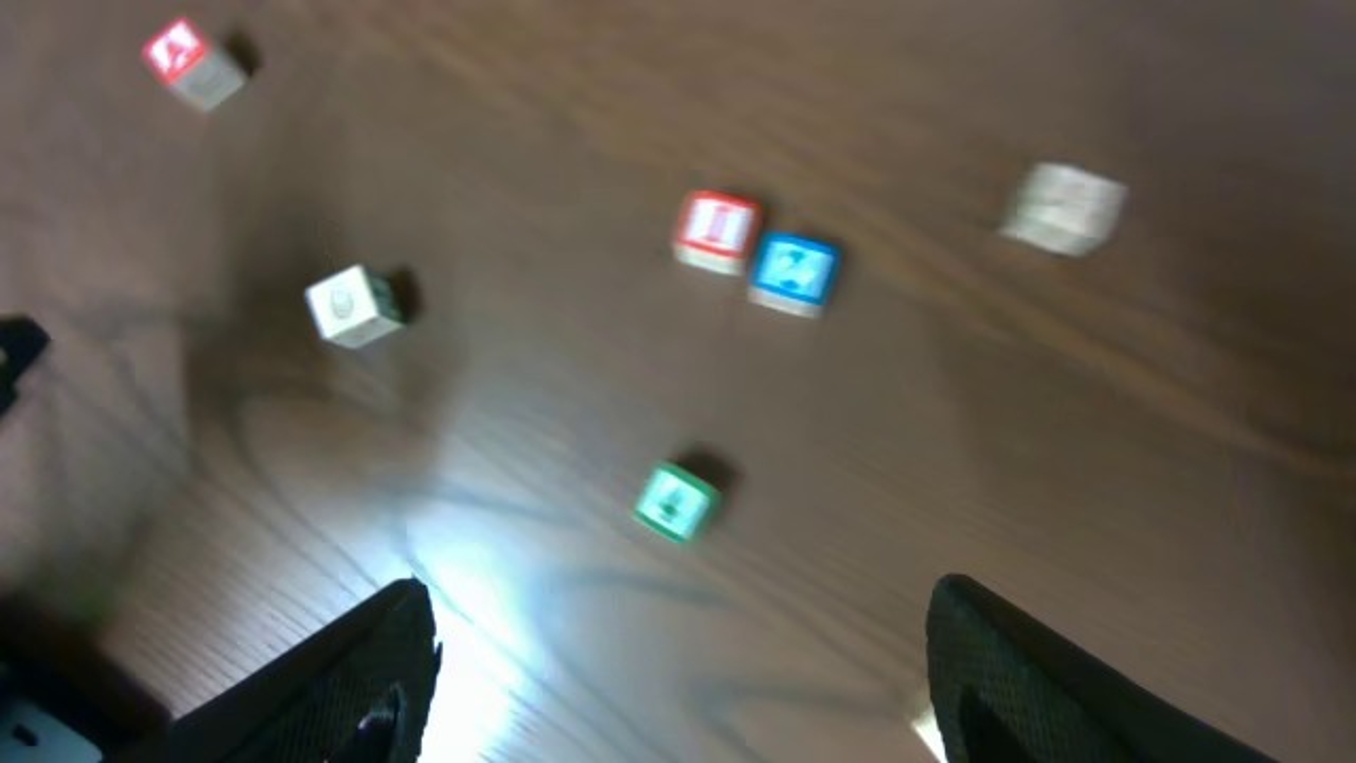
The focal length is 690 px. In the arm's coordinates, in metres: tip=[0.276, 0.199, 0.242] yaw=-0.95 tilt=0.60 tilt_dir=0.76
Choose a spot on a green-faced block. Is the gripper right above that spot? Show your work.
Green-faced block: pixel (674, 505)
Going straight down, the gripper lands at: (720, 531)
Error right in the picture ≈ -0.020 m
Error up in the picture ≈ 0.013 m
Picture right, in the arm's axes = (cos(yaw), sin(yaw)) = (cos(-0.95), sin(-0.95)) = (0.582, -0.813)
Picture up, in the arm's axes = (-sin(yaw), cos(yaw)) = (0.813, 0.582)
Move = error right * picture right + error up * picture up = -0.020 * (0.582, -0.813) + 0.013 * (0.813, 0.582) = (-0.001, 0.024) m
Goal = tip + move = (0.276, 0.199) + (-0.001, 0.024) = (0.275, 0.223) m
Distance to move = sqrt((-0.001)^2 + 0.024^2) = 0.024 m
Lined up (within 0.02 m)? 0.024 >= 0.02, so no
